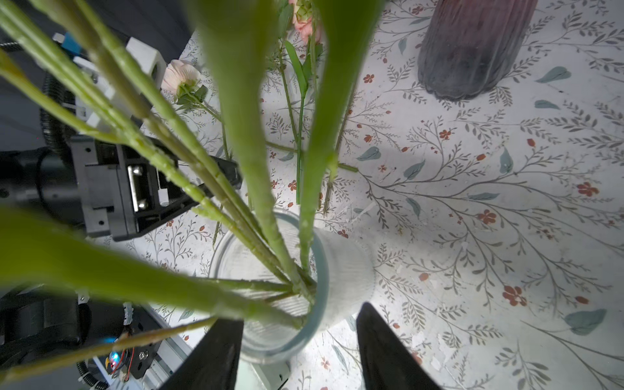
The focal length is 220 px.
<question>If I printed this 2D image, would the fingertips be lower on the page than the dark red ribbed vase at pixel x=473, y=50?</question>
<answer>Yes.</answer>
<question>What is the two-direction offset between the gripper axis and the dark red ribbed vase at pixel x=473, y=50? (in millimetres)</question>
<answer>It's 184 millimetres to the right and 106 millimetres up in the gripper's frame.</answer>
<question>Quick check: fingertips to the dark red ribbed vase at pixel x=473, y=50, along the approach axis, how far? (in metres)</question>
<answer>That'd be 0.201 metres.</answer>
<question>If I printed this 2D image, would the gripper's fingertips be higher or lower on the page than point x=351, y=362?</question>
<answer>The gripper's fingertips are higher in the 2D image.</answer>
